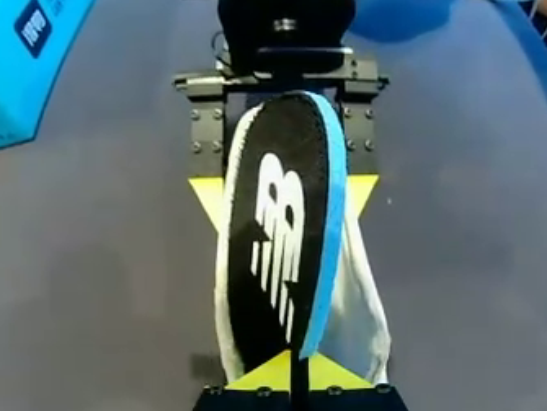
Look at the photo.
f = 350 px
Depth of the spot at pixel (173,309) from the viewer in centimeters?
23.4
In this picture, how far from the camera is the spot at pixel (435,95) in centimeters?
29.8
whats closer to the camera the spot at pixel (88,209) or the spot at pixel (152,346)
spot at pixel (152,346)
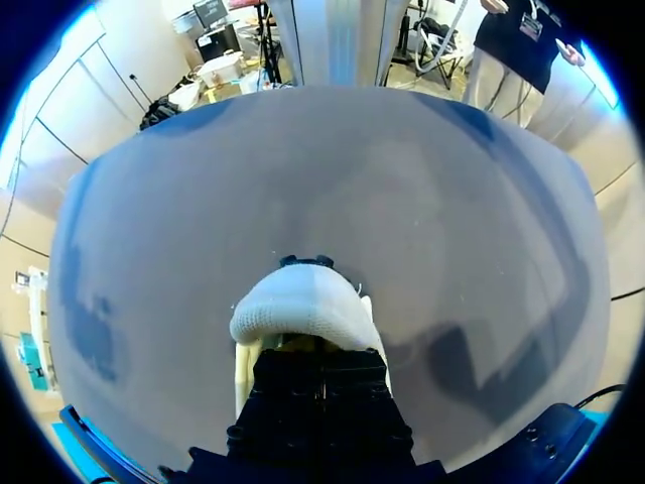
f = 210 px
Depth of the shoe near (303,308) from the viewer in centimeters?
7.2
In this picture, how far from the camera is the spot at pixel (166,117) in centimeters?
131.0
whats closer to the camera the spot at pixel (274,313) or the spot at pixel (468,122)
spot at pixel (274,313)
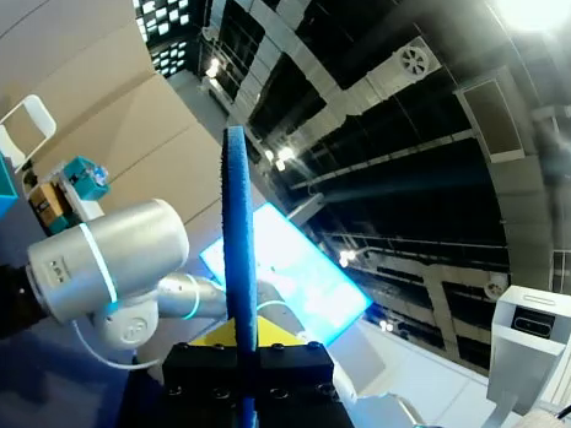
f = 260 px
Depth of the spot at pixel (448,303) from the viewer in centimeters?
540.6
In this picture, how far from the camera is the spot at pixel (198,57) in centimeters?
704.0
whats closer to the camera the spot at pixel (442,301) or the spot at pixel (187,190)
spot at pixel (187,190)
